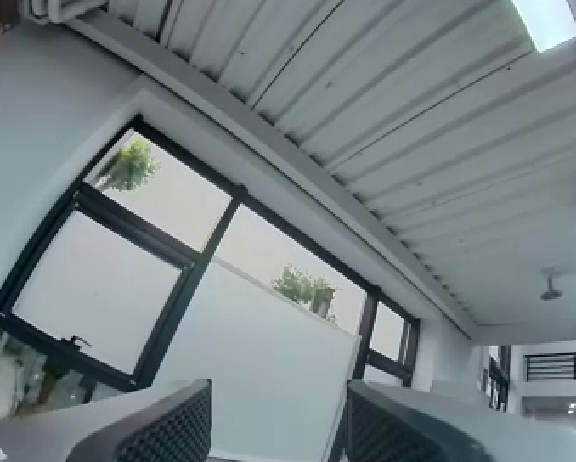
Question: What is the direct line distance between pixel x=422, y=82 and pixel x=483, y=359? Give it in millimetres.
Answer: 4300 millimetres

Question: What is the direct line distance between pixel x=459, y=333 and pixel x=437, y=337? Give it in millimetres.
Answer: 700 millimetres

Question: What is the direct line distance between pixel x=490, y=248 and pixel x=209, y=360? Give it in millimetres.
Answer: 2423 millimetres

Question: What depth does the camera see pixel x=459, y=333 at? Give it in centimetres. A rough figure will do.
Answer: 289 centimetres

